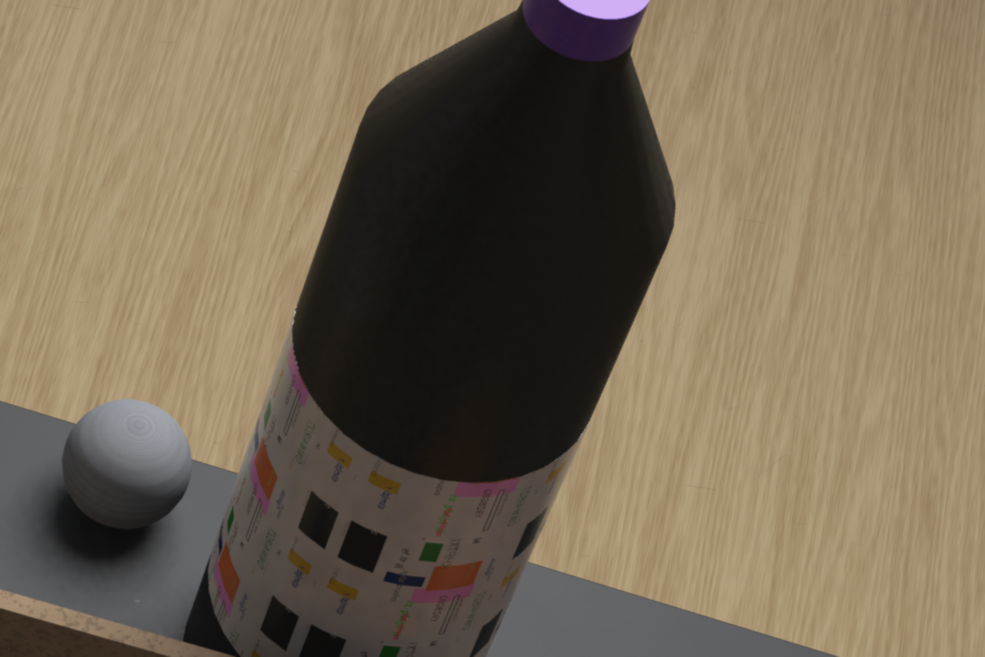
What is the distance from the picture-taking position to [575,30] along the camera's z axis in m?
1.083

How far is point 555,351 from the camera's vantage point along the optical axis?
1.138 m

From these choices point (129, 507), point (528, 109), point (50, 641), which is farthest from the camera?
point (129, 507)

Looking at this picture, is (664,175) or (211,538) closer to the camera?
(664,175)

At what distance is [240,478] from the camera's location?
124.7 cm

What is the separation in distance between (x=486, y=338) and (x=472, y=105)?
0.064 meters

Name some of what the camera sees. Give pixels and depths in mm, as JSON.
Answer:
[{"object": "ball", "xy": [126, 464], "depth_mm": 1304}]

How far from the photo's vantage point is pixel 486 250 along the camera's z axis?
1113mm

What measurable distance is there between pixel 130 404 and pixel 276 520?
0.113 m

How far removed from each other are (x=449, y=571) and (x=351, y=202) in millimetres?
127

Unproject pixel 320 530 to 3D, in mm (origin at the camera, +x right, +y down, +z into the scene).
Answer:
(-48, 57, 1207)

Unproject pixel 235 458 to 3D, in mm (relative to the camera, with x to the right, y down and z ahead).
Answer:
(-135, 69, 2271)

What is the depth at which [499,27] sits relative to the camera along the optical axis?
1.111 metres

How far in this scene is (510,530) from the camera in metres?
1.207

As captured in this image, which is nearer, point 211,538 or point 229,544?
point 229,544

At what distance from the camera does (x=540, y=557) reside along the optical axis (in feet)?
7.484

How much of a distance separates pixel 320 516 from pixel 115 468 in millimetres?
121

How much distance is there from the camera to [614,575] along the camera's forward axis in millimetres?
2286
